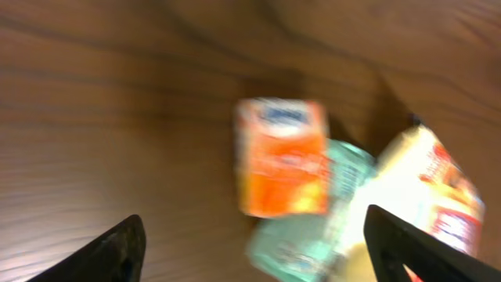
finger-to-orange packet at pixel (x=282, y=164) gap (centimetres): 8.0
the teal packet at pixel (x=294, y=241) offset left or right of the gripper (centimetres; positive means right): 3.5
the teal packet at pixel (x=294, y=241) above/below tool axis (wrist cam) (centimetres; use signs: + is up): -8.0
